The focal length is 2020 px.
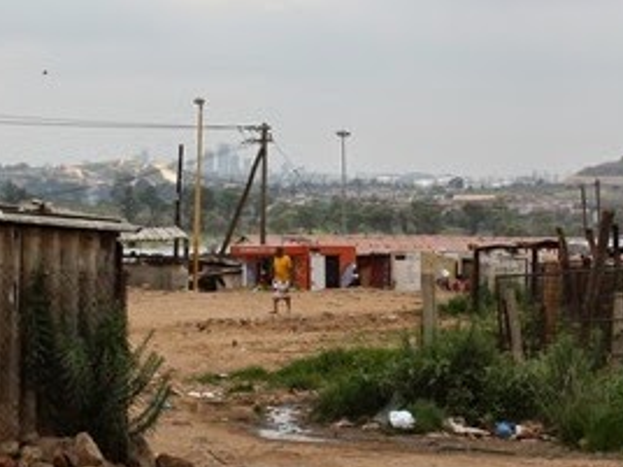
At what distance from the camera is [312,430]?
22536 millimetres

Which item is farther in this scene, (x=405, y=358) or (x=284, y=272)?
(x=284, y=272)

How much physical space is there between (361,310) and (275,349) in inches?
496

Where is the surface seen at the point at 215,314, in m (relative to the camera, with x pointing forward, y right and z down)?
(44.98, -2.14, 1.81)

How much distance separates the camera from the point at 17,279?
1618 centimetres

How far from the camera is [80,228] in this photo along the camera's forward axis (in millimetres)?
17178

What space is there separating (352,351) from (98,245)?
11840 mm

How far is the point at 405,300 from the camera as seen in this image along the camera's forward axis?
167 feet

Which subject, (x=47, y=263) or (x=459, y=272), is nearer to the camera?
(x=47, y=263)

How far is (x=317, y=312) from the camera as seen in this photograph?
45.6 metres

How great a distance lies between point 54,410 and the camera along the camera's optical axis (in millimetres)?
16459

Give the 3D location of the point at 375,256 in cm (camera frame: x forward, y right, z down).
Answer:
(7129, 224, 81)

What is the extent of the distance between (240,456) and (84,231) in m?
2.94

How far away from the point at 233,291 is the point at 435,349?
3529 cm

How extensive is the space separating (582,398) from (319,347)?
43.9 ft

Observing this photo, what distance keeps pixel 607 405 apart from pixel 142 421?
236 inches

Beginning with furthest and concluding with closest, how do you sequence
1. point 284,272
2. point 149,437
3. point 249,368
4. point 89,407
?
point 284,272 → point 249,368 → point 149,437 → point 89,407

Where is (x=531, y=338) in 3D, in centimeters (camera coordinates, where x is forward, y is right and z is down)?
(2449, 264, 126)

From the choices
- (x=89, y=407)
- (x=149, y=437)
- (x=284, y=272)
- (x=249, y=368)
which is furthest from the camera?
(x=284, y=272)

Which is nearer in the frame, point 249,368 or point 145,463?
point 145,463

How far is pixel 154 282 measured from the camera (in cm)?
6338

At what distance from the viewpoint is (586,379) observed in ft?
71.4

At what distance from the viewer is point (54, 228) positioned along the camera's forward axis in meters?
16.7
